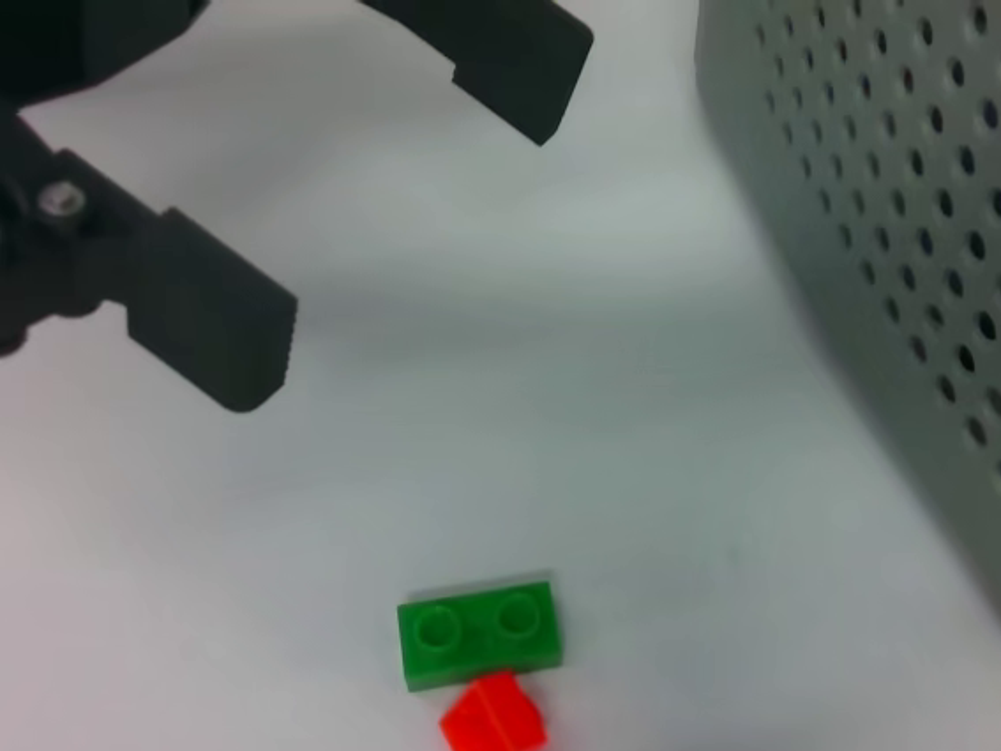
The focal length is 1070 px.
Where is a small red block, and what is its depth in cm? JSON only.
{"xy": [491, 728], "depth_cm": 20.9}
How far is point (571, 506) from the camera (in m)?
0.241
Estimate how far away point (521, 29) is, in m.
0.192
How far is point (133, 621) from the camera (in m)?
0.227
